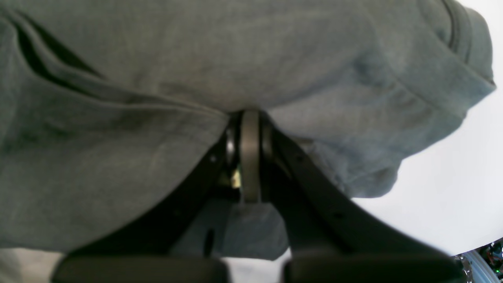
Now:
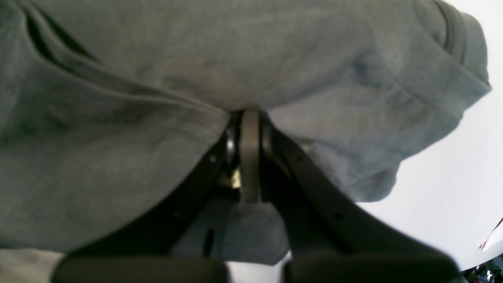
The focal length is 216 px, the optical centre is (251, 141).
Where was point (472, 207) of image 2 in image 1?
[488, 182]
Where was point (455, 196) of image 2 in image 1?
[469, 170]
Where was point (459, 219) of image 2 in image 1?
[473, 195]
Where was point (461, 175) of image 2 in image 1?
[475, 148]
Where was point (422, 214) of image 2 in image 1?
[433, 191]
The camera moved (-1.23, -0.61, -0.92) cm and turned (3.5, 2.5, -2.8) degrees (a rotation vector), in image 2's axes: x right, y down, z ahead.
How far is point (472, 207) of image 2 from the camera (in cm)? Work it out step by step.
Same point in image 1: (488, 182)
Lens distortion: small
Corrected for the turn = (488, 182) rotated by (-3.5, -2.5, 2.8) degrees = (469, 205)
Parallax in x = 469 - 472 = -3 px, too small to triangulate
Estimated depth: about 27.5 cm
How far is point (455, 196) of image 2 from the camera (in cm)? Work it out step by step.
Same point in image 1: (469, 170)
Lens distortion: small
Corrected for the turn = (469, 170) rotated by (-3.5, -2.5, 2.8) degrees = (451, 192)
Parallax in x = 451 - 455 = -4 px, too small to triangulate
Estimated depth: about 24.6 cm
